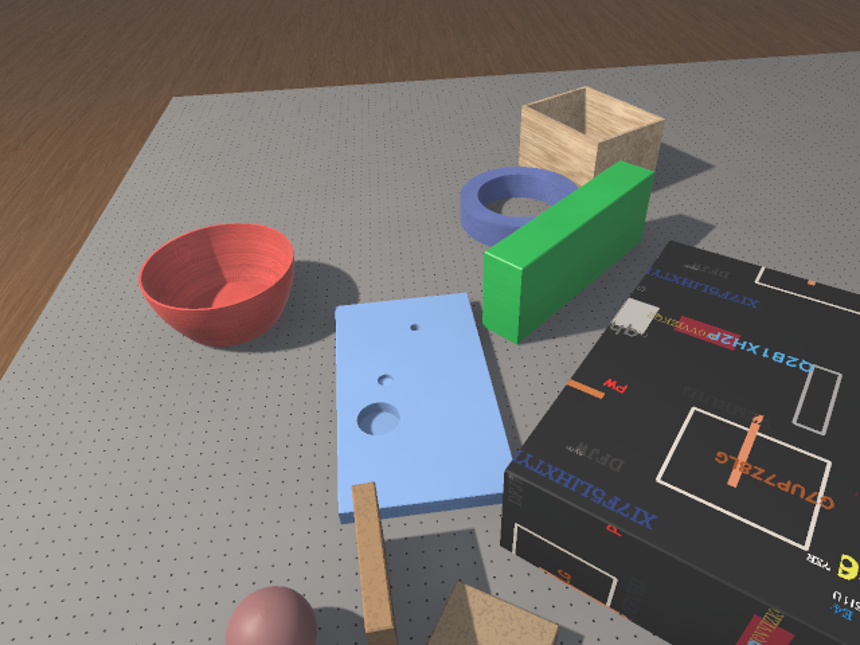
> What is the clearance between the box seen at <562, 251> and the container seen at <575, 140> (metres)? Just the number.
0.040
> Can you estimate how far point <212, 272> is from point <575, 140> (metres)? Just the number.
0.333
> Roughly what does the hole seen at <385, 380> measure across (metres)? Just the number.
0.010
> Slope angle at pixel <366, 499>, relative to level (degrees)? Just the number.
0
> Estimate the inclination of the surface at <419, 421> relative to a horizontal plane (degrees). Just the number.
0
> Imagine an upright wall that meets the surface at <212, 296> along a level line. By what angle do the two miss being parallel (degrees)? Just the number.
89
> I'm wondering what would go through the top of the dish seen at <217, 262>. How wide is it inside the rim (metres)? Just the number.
0.105
